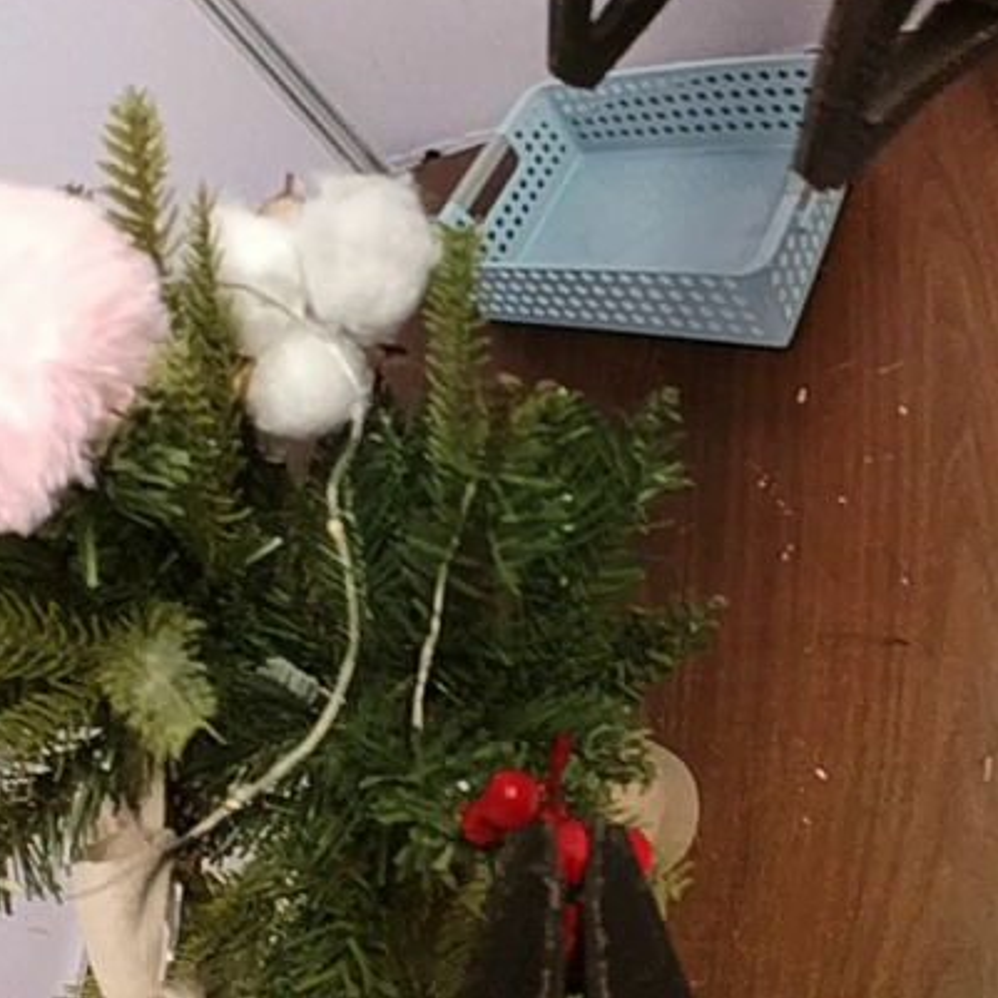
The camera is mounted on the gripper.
- Which side edge of the image is the fluffy pink pom-pom @ (x=11, y=322) not close to, right or left?
- Right
- If a tape measure were stretched from the fluffy pink pom-pom @ (x=11, y=322) to the white pom-pom @ (x=372, y=247), which way would it unroll in the image, right or left?
- Right
